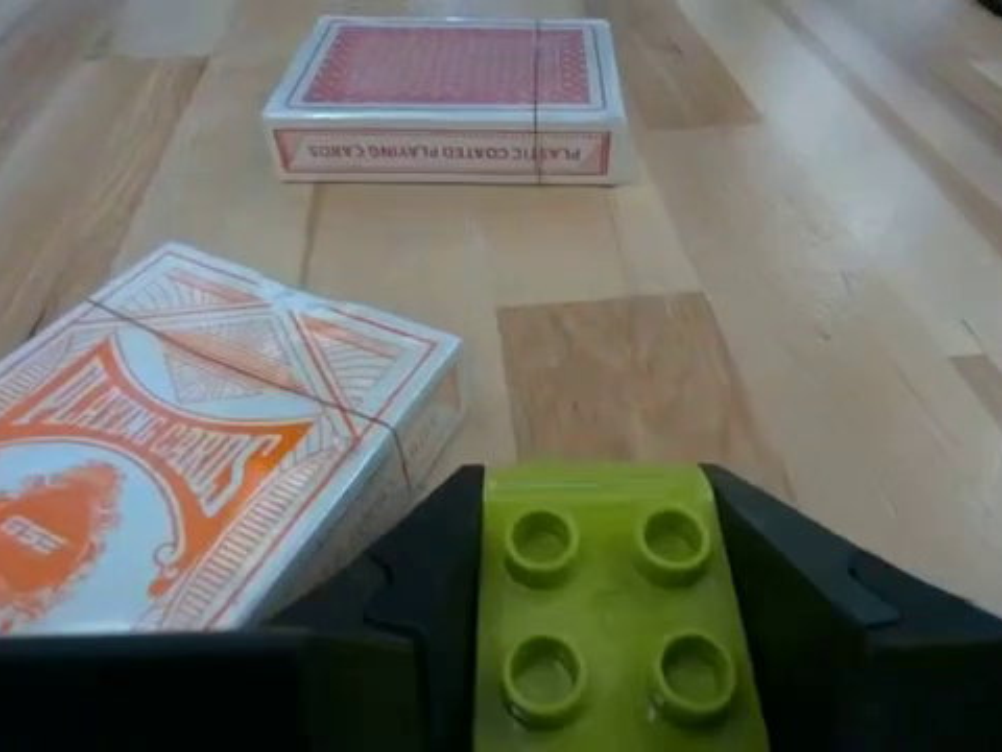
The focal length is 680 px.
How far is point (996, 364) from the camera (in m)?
0.14
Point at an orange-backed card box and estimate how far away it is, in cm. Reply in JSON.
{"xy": [115, 494], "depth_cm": 9.3}
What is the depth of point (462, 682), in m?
0.08
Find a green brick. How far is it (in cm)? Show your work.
Pixel: (606, 596)
Edges: (481, 608), (735, 608)
Size in pixels = 735 − 481 = 254 px
Real size ≈ 3.1 cm
Distance from the camera = focal length × real size / size in pixels = 680 × 3.1 / 254 = 8.3 cm
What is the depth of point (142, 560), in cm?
8.6
